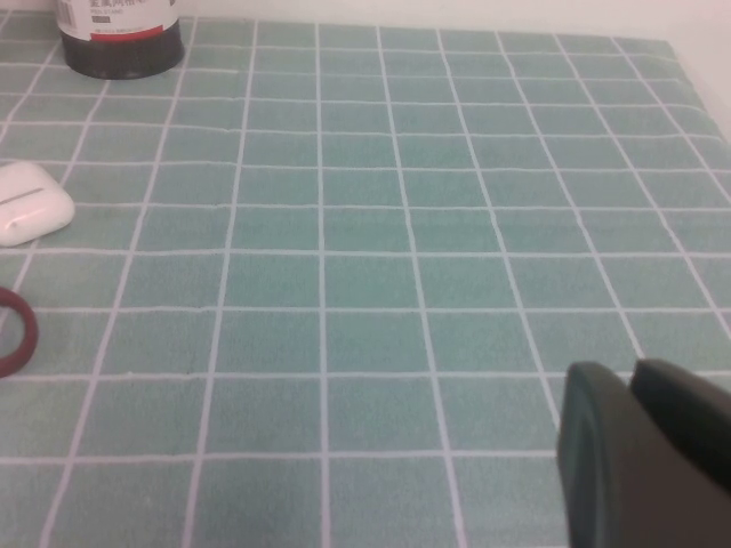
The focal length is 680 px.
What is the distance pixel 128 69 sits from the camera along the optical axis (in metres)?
0.462

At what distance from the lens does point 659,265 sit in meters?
0.359

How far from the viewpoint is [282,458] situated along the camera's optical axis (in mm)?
261

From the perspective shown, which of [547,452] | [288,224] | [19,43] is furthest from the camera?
[19,43]

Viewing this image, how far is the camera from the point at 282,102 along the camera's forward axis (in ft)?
1.490

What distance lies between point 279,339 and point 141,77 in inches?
10.01

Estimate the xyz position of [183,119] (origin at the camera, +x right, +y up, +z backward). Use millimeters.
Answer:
(-108, 101, -431)

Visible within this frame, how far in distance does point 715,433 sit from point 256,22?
0.514 metres

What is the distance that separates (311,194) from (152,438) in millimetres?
170

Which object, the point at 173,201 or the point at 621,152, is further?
the point at 621,152

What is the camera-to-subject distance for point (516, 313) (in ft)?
1.069

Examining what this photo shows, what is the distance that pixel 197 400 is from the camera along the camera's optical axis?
0.912 ft

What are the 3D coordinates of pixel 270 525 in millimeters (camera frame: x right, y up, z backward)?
(-30, -86, -242)

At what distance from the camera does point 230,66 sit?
1.585 ft

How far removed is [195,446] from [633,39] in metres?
0.489

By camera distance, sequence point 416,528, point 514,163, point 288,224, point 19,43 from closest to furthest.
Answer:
point 416,528 < point 288,224 < point 514,163 < point 19,43

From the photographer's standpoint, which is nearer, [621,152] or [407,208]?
[407,208]

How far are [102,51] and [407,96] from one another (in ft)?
0.670

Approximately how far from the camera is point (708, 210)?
15.67 inches

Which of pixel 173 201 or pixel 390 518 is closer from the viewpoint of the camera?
pixel 390 518

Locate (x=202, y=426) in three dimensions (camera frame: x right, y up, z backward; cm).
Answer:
(-6.0, -5.7, -26.9)

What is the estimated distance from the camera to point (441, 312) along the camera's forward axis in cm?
32.3

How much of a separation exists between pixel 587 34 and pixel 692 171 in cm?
19.0
